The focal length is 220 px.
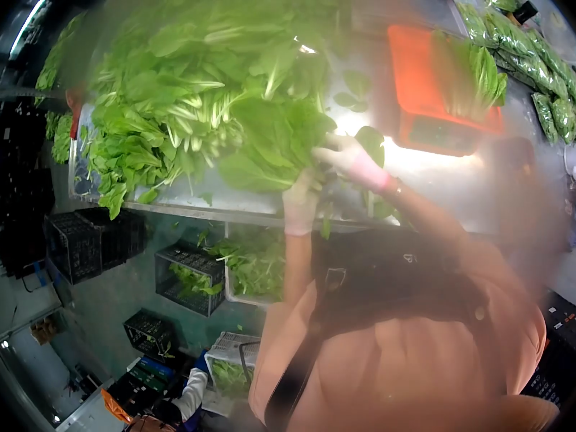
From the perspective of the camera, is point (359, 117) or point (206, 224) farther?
point (206, 224)

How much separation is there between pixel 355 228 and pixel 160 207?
0.52 meters

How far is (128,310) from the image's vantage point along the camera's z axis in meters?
1.34

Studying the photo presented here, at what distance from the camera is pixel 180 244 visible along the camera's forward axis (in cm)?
137.5

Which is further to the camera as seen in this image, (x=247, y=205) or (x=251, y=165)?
(x=247, y=205)

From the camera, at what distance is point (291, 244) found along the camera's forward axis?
16.50 inches

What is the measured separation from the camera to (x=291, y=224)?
40.2cm

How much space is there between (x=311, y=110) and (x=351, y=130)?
0.716ft

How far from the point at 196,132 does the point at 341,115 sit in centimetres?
33.6

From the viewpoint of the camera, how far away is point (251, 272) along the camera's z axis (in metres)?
1.13

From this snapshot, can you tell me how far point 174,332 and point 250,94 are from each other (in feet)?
5.97

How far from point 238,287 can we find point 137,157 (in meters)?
0.89

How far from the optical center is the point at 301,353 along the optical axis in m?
0.22

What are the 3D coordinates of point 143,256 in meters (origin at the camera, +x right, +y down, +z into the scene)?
(-1.144, 0.329, 1.464)

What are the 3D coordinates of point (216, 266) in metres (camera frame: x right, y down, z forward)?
(-0.436, 0.310, 1.276)

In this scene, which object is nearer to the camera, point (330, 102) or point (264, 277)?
point (330, 102)

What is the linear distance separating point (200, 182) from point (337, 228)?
363 millimetres

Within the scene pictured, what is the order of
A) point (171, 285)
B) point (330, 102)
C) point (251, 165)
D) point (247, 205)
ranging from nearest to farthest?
point (251, 165) → point (330, 102) → point (247, 205) → point (171, 285)

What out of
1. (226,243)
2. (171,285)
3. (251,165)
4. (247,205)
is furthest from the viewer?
(171,285)

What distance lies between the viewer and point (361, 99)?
460 mm

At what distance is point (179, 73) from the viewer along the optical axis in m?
0.35

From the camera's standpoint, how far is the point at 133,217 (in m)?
1.33

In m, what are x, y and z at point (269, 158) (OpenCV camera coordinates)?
(-0.029, -0.090, 0.342)
